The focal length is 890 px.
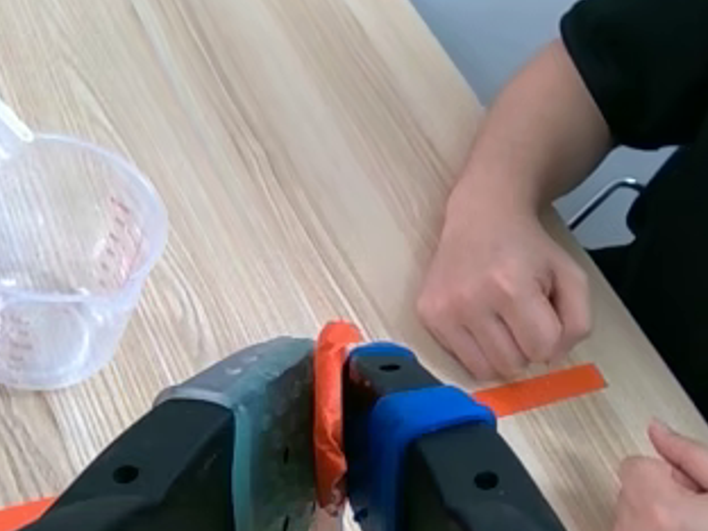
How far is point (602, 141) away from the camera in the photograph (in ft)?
2.18

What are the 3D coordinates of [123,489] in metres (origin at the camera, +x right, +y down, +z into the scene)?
(-0.022, 0.022, 0.086)

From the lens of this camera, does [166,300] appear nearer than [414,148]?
Yes

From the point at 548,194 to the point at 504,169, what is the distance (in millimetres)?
57

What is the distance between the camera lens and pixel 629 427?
54.7 cm

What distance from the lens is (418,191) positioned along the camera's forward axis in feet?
2.04

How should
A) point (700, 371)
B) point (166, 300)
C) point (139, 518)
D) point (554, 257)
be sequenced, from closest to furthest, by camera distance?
1. point (139, 518)
2. point (166, 300)
3. point (554, 257)
4. point (700, 371)

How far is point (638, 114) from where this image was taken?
646 millimetres

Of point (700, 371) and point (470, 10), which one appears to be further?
point (470, 10)

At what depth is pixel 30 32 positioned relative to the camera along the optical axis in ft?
1.90

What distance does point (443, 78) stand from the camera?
727 mm

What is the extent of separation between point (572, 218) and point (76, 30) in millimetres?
516

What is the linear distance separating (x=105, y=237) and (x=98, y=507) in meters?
0.36

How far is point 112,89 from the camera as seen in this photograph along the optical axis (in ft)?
1.88

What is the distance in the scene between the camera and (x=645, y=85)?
631mm

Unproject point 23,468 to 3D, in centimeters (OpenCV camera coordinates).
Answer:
(-14.4, 8.9, 39.0)

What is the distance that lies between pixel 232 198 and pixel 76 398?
17.3 centimetres

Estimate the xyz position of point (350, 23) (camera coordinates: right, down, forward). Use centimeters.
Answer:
(-0.2, -19.0, 72.8)

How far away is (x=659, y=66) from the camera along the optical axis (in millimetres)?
620

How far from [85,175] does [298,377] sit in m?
0.32

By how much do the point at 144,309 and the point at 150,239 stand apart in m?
0.09

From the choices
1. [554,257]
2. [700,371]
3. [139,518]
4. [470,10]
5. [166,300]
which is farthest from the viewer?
[470,10]

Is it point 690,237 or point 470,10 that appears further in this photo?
point 470,10
